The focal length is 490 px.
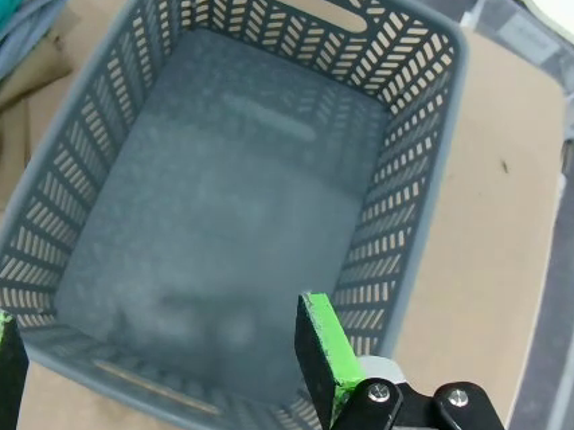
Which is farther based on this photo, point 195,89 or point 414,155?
point 195,89

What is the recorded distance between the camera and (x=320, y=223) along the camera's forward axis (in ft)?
1.33

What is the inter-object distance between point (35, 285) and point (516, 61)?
0.52 m

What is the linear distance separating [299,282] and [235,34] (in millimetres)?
227

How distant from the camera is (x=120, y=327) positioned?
0.36 m

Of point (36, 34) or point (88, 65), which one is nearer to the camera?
point (88, 65)

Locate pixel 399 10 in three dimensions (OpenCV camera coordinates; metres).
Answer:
(0.085, -0.151, 0.331)

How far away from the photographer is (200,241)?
15.07 inches

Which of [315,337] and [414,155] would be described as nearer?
[315,337]

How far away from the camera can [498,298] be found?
0.42 metres

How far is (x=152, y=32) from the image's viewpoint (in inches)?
13.34

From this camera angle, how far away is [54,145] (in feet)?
0.86

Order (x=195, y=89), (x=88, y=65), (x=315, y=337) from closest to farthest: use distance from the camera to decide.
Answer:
1. (x=315, y=337)
2. (x=88, y=65)
3. (x=195, y=89)

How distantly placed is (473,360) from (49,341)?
0.35 meters

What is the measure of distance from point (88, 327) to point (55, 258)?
0.06 metres

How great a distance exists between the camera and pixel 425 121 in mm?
346

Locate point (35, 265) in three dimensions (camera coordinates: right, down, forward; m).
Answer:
(-0.168, 0.035, 0.295)

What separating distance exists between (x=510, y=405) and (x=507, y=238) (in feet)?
0.52

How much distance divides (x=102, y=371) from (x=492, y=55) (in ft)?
1.58

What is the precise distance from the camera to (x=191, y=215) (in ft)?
1.27

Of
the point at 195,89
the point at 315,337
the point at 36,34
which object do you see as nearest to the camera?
the point at 315,337

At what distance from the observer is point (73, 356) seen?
0.876ft

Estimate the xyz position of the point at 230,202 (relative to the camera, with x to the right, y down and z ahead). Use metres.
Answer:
(-0.046, -0.010, 0.394)
